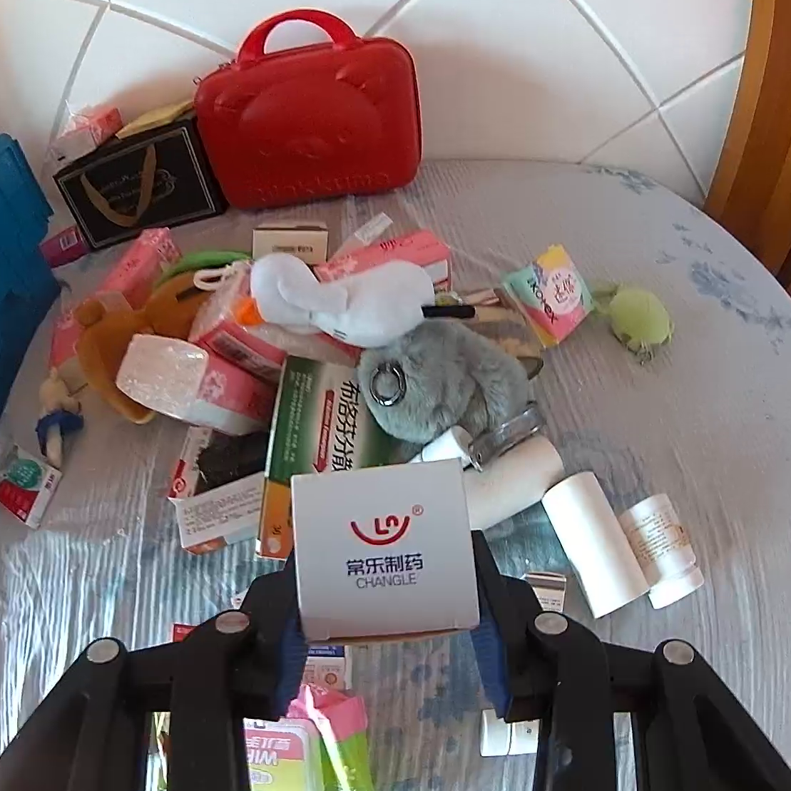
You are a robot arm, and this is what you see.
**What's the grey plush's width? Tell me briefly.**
Close to 102 mm.

